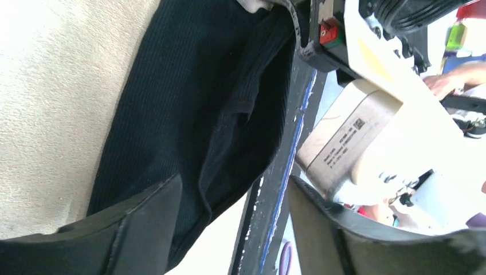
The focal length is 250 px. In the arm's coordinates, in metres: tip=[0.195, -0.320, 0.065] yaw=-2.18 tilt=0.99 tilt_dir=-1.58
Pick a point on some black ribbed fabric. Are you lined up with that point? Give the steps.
Black ribbed fabric: at (198, 124)
Going straight down, the gripper lands at: (180, 156)
Offset right in the picture ≈ 0.016 m
Offset up in the picture ≈ 0.021 m
Picture right, in the arm's axes = (cos(yaw), sin(yaw)) = (cos(-2.18), sin(-2.18)) = (-0.572, -0.820)
Picture up, in the arm's axes = (-sin(yaw), cos(yaw)) = (0.820, -0.572)
Move = offset right · picture right + offset up · picture up = 0.016 · (-0.572, -0.820) + 0.021 · (0.820, -0.572) = (0.008, -0.025) m
Target = tip + move = (0.195, -0.320) + (0.008, -0.025) = (0.203, -0.345) m
Distance to move = √(0.008² + (-0.025)²) = 0.026 m
Lined up (within 0.02 m)? 0.026 ≥ 0.02, so no
